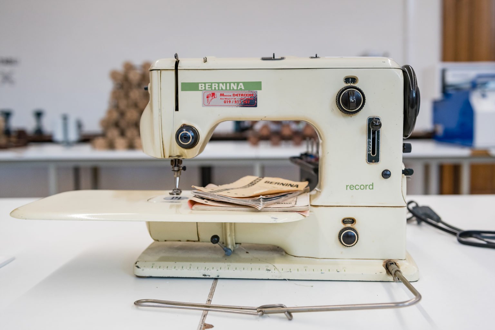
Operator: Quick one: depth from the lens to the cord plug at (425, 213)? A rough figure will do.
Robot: The depth is 99 cm.
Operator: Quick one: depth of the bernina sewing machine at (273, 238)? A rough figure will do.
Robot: The depth is 78 cm.
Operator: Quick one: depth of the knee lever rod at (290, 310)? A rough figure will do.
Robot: The depth is 64 cm.
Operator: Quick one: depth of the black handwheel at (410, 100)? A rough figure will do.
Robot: The depth is 75 cm.
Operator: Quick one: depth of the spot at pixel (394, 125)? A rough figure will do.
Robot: The depth is 76 cm.
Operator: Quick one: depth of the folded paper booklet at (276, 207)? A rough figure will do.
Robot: The depth is 73 cm.
